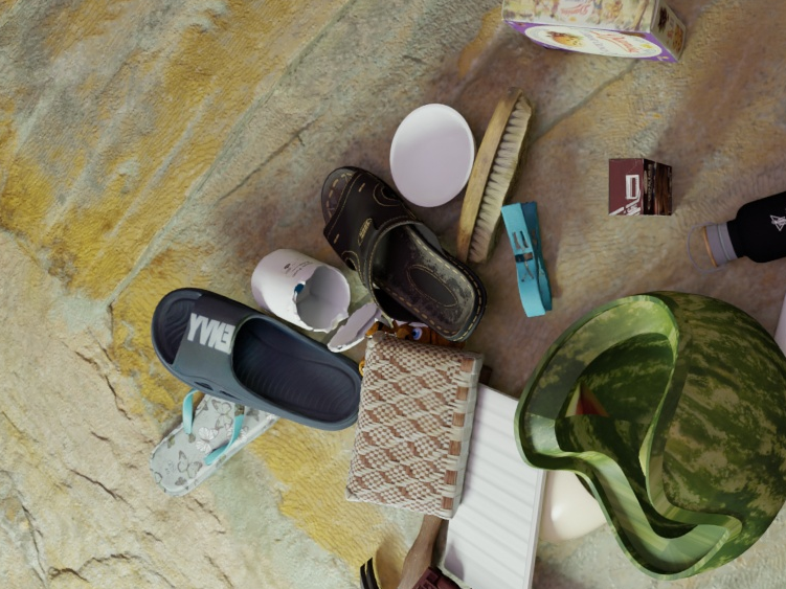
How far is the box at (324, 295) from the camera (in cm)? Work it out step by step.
Edges: (258, 262), (368, 330)
Physical size parallel to the image plane ≈ 14.2 cm
Size in the image = √((368 - 258)² + (330 - 262)²) = 129 px
Focal length ≈ 960 px
Distance from the camera = focal length · physical size / size in the image = 960 · 14.2 / 129 = 105.7 cm
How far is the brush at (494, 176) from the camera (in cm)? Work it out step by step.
Edges: (520, 90), (465, 261)
Physical size parallel to the image plane ≈ 19.0 cm
Size in the image = √((520 - 465)² + (261 - 90)²) = 180 px
Distance from the camera = focal length · physical size / size in the image = 960 · 19.0 / 180 = 101.3 cm
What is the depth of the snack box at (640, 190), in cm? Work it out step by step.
Edges: (608, 187), (671, 187)
Physical size parallel to the image plane ≈ 6.1 cm
Size in the image = 671 - 608 = 63 px
Distance from the camera = focal length · physical size / size in the image = 960 · 6.1 / 63 = 93.0 cm
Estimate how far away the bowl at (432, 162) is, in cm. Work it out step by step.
Edges: (432, 103), (432, 207)
Physical size parallel to the image plane ≈ 11.3 cm
Size in the image = 207 - 103 = 104 px
Distance from the camera = focal length · physical size / size in the image = 960 · 11.3 / 104 = 104.3 cm
